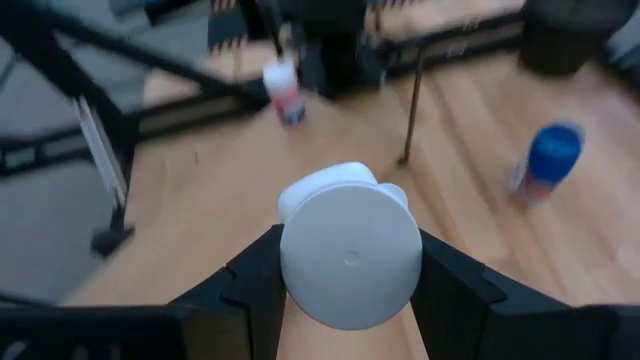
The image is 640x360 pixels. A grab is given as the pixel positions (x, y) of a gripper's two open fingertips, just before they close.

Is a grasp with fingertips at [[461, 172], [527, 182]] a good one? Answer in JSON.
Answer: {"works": false, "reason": "misses"}

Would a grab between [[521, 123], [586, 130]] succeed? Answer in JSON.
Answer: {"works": false, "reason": "misses"}

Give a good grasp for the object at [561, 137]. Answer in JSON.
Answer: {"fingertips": [[513, 154], [580, 170]]}

